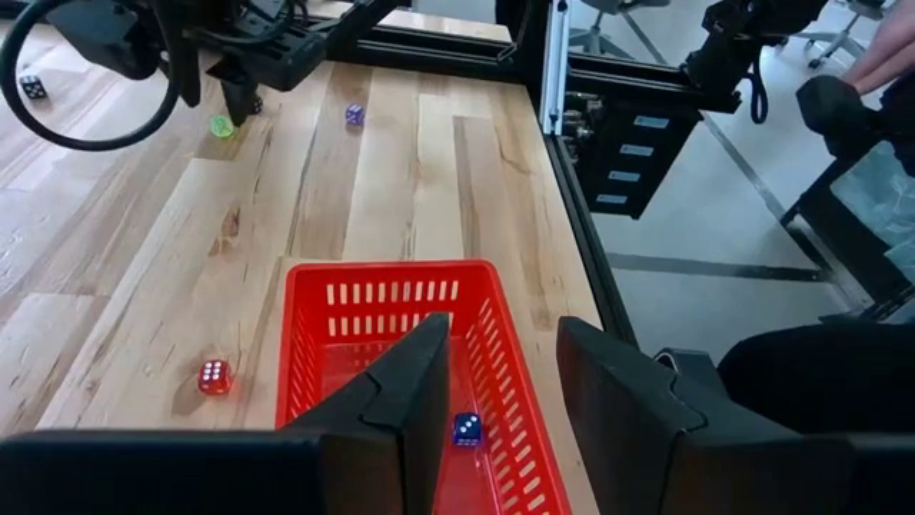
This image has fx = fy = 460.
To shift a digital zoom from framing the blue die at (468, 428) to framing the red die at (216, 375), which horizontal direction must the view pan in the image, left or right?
left
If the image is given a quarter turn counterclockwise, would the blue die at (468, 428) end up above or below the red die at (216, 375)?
above
